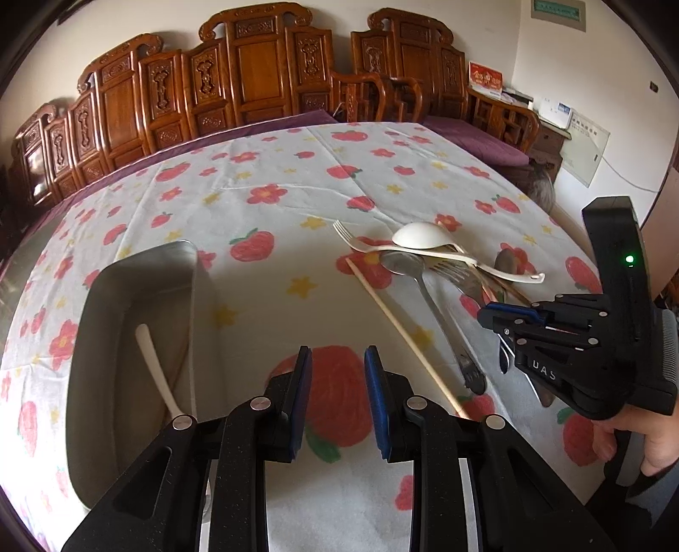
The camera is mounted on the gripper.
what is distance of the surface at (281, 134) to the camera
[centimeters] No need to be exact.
50 centimeters

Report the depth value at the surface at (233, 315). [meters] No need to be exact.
0.21 meters

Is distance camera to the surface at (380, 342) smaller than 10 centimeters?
Nope

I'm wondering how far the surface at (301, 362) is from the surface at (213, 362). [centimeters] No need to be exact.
9 centimeters

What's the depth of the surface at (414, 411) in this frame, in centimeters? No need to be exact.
7 centimeters

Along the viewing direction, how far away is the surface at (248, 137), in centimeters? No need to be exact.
50 centimeters

